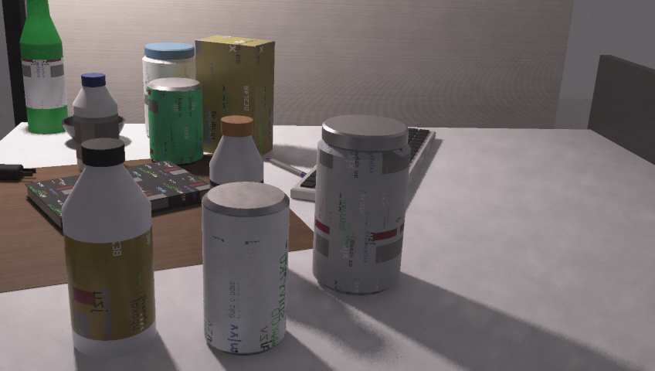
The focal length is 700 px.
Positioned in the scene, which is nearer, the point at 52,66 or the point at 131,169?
the point at 131,169

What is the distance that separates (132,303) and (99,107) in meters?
0.45

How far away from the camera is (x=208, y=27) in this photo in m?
1.31

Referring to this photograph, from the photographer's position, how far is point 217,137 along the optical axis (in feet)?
3.35

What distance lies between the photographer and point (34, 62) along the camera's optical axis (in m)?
1.05

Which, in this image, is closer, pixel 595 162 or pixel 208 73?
pixel 208 73

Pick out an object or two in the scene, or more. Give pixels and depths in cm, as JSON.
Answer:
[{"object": "pen", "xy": [287, 168], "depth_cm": 96.5}, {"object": "box", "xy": [236, 86], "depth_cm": 98.3}, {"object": "bottle", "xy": [109, 255], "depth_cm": 50.3}, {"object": "jar", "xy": [360, 203], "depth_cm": 60.5}]

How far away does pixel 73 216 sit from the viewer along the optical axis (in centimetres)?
49.7

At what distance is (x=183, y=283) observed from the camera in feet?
2.13

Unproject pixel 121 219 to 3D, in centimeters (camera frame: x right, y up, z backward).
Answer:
(-14.7, -2.4, -49.9)

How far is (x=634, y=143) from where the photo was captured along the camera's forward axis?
1.13 meters

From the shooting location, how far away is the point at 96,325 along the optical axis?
1.709 ft

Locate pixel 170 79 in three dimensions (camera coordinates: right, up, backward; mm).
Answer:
(-220, 149, -979)

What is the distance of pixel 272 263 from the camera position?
52.0 centimetres

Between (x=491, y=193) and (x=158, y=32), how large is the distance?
2.348 ft

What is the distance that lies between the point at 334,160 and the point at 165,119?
1.348 ft

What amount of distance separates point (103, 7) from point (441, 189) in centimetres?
73.6

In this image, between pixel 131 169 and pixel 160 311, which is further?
pixel 131 169
